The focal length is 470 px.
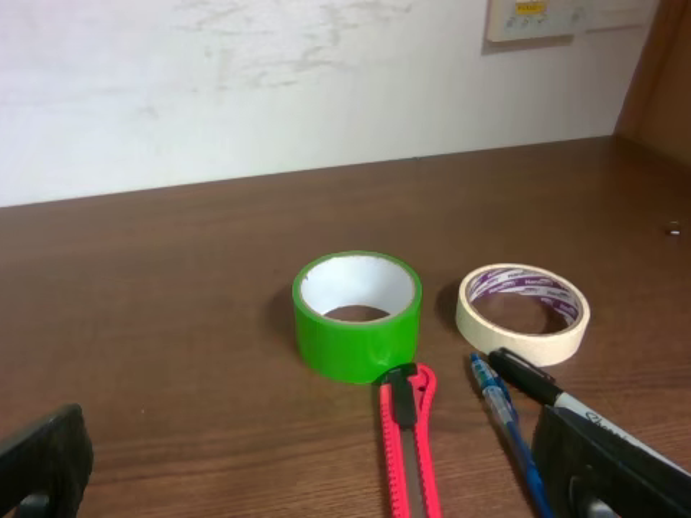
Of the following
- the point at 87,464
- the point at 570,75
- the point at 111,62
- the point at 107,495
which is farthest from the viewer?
the point at 570,75

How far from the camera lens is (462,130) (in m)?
0.646

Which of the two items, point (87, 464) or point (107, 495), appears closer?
point (87, 464)

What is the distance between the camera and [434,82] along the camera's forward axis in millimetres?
600

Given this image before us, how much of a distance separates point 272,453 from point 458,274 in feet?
0.753

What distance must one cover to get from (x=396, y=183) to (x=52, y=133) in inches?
16.39

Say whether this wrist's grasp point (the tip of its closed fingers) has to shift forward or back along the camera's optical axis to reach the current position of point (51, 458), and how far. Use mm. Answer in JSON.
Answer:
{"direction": "back", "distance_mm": 17}

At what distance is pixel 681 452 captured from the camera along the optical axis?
10.86 inches

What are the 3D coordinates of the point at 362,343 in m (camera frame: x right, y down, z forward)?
(0.010, 0.053, 0.298)

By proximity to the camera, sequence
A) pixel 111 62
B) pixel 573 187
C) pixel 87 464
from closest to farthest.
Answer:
pixel 87 464 → pixel 111 62 → pixel 573 187

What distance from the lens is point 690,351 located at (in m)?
0.341

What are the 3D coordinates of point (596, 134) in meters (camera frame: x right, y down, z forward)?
(0.362, -0.180, 0.695)

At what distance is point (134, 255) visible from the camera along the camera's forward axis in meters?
0.457

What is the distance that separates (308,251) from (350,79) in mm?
248

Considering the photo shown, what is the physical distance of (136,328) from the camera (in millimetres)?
367

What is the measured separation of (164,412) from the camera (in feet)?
0.983

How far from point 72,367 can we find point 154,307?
3.14 inches

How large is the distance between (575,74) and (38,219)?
706 millimetres

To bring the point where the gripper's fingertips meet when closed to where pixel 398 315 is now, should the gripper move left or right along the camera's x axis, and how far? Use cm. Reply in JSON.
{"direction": "right", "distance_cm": 3.9}

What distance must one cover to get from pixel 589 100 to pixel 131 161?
61.9 centimetres

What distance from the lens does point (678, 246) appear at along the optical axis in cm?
45.2

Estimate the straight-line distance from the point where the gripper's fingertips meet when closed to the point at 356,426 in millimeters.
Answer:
208

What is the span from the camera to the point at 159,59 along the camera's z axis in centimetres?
51.3

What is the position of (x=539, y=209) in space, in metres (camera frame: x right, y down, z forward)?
(0.209, -0.054, 0.519)

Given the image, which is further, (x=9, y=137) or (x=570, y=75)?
(x=570, y=75)

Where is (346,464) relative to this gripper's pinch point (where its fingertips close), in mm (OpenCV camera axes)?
(6, 84, 175)

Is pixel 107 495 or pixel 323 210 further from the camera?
pixel 323 210
